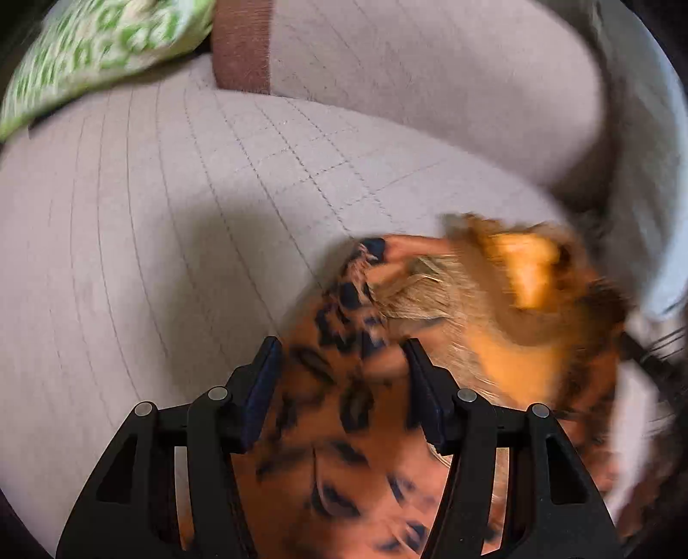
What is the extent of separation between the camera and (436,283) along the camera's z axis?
5.70 inches

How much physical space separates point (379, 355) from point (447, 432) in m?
0.052

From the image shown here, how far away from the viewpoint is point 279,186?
0.183 meters

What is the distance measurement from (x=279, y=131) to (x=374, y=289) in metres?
0.162

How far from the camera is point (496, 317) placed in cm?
15.3

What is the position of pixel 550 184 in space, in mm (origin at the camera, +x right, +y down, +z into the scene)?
(254, -120, 230)

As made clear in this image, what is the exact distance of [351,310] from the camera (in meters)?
0.126

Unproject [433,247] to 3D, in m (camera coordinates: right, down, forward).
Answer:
(0.057, -0.022, 0.155)

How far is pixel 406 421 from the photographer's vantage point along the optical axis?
0.326 feet

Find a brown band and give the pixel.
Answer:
[243, 43]

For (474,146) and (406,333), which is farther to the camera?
(474,146)

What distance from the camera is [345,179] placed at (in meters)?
0.194

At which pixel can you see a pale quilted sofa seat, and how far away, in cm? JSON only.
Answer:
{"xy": [151, 241], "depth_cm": 15.5}

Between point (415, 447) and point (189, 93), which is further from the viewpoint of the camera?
point (189, 93)

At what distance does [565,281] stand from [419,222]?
0.456ft

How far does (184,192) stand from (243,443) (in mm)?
180

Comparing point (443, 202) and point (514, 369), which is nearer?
point (514, 369)

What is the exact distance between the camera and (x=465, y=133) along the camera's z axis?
0.726 ft

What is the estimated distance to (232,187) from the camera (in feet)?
0.578
